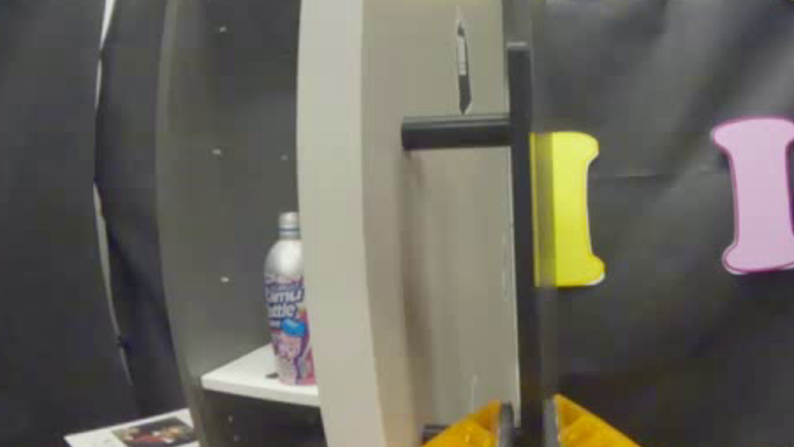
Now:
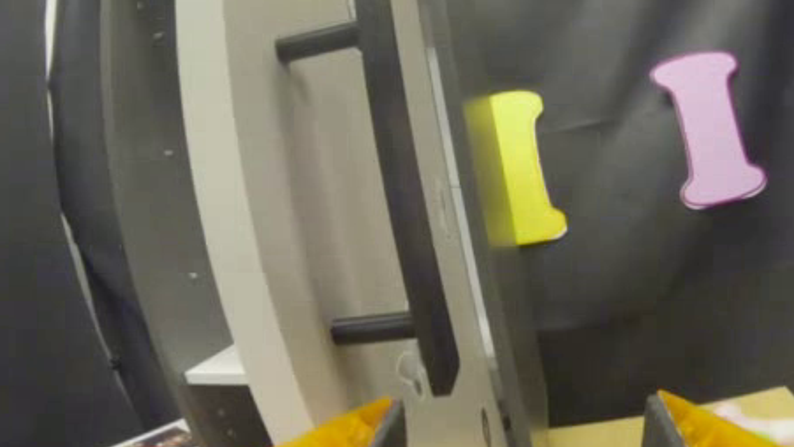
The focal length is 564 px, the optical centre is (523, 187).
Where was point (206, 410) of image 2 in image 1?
[216, 414]
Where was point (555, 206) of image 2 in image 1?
[596, 253]
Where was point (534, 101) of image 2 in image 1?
[591, 144]
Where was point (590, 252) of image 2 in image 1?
[625, 303]
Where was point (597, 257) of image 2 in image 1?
[631, 309]
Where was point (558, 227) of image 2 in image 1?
[596, 274]
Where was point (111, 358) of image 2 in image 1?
[119, 336]
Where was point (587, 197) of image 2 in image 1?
[629, 249]
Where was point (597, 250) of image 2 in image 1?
[632, 302]
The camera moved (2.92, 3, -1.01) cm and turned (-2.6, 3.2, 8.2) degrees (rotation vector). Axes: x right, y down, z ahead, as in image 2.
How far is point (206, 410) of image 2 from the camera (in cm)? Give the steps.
Same point in image 1: (216, 414)
Lens distortion: too large to triangulate
Depth by eye ≈ 52.3 cm
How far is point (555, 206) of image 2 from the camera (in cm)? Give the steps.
Same point in image 1: (596, 253)
Lens distortion: too large to triangulate
Depth by eye ≈ 103.8 cm
